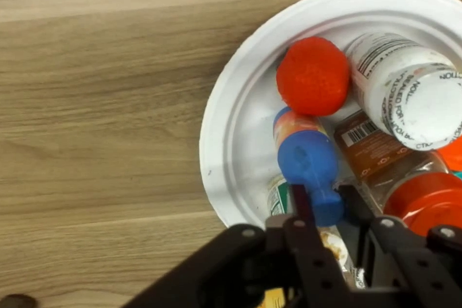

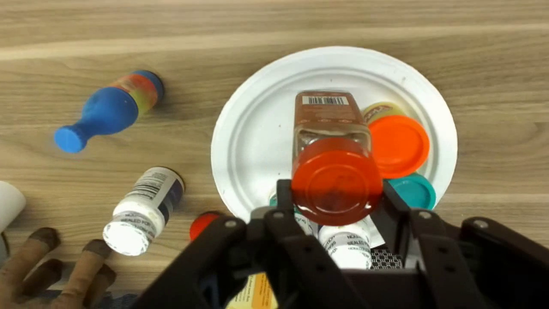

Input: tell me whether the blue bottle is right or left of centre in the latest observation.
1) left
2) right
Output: 1
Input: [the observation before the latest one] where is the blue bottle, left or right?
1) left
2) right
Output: 2
